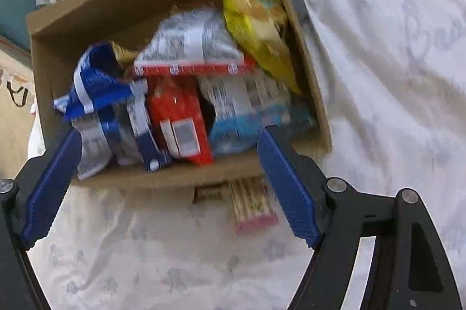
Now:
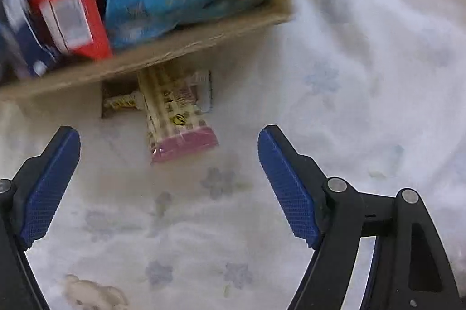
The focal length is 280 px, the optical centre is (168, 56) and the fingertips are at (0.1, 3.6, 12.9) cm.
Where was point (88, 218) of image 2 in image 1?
[168, 274]
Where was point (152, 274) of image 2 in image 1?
out of view
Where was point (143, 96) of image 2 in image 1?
[231, 190]
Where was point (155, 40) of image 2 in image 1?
[241, 153]
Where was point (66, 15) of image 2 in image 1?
[183, 133]
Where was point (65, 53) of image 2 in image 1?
[176, 158]
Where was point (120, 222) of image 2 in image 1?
[195, 277]
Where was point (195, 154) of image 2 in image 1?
[262, 230]
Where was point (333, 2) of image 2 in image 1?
[364, 130]
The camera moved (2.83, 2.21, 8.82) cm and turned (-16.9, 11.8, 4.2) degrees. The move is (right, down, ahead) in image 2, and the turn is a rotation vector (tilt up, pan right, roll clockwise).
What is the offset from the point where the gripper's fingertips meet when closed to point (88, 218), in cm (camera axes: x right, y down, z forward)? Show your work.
In image 1: (168, 274)
Lens distortion: too large to triangulate
Depth ≈ 19.9 cm
Right of the camera ≈ -6.8 cm
Down from the camera ≈ 13.7 cm
From the fingertips = (right, down, depth) - fingertips = (-6.8, 13.7, 19.9) - (0.1, 3.6, 12.9) = (-6.9, 10.1, 7.0) cm
Is that point where the fingertips would close? no
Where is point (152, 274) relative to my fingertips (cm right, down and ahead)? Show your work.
In image 1: out of view, so can't triangulate
Depth ≈ 16.6 cm
Right of the camera ≈ -1.3 cm
Down from the camera ≈ 16.8 cm
From the fingertips = (right, down, depth) - fingertips = (-1.3, 16.8, 16.6) - (0.1, 3.6, 12.9) = (-1.4, 13.2, 3.7) cm
Is that point where the fingertips would close? no
